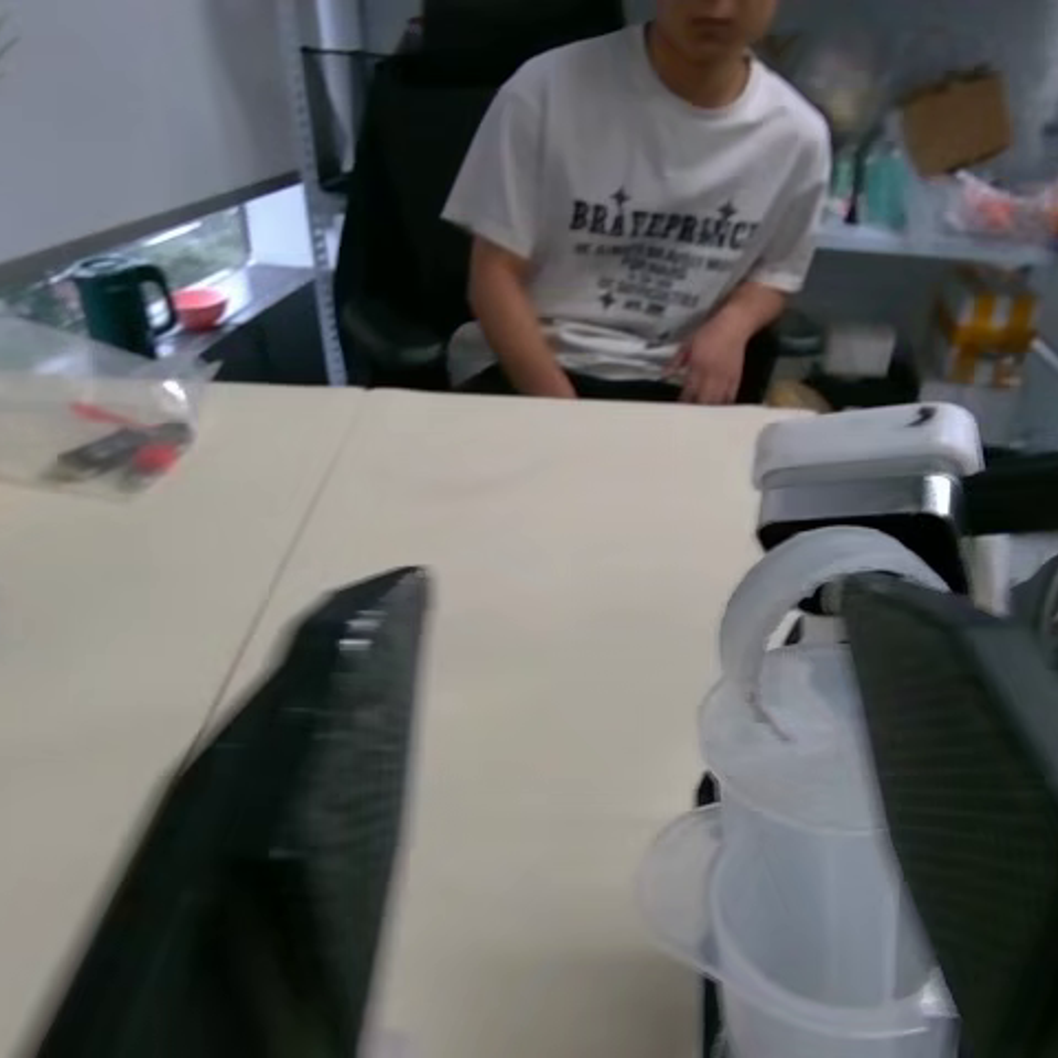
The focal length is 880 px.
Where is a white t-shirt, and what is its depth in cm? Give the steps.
Location: (651, 210)
Opposite edges: (529, 284), (781, 80)
Apparent size = sqrt((781 - 529)**2 + (284 - 80)**2) = 324 px
Physical size ~ 42.0 cm
Depth = focal length * physical size / apparent size = 880 * 42.0 / 324 = 114.1 cm
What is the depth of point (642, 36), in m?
1.077
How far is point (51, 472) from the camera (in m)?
0.567
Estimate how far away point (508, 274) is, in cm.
114.5
